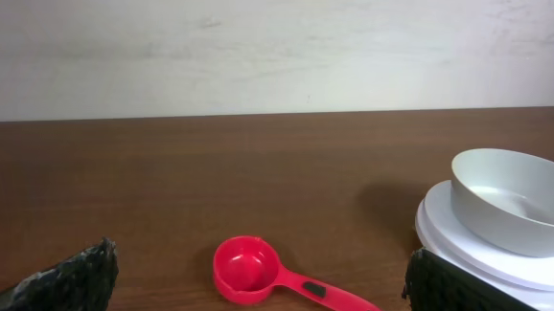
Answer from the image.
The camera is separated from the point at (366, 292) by 0.28 m.
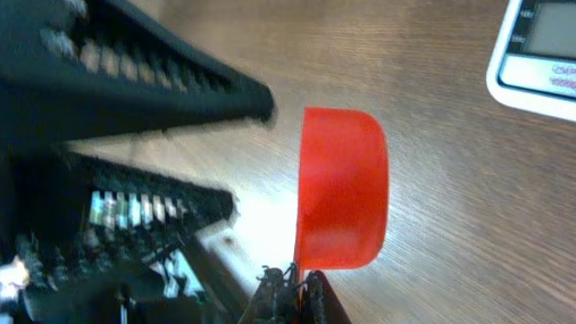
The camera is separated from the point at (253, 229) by 0.36 m.
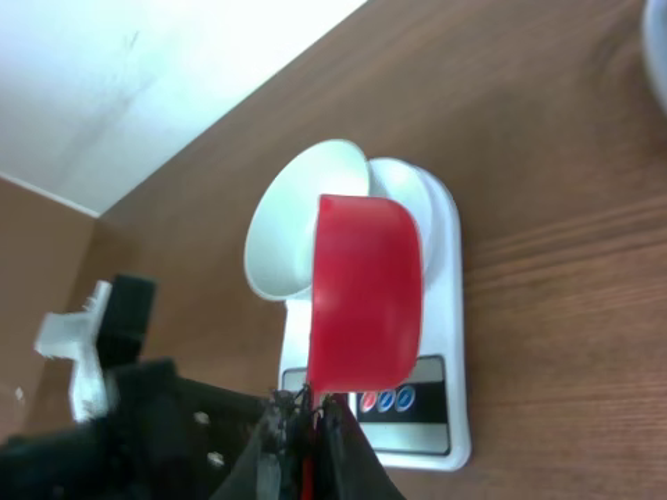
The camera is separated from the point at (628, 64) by 0.29 m.
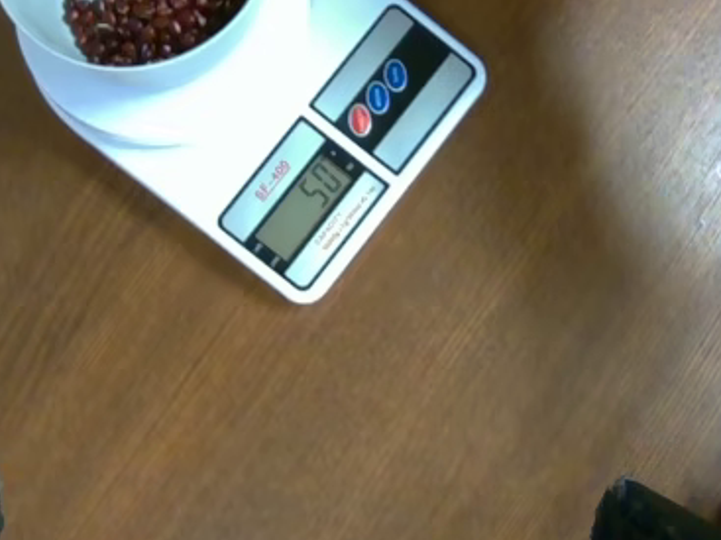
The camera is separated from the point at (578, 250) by 0.33 m.
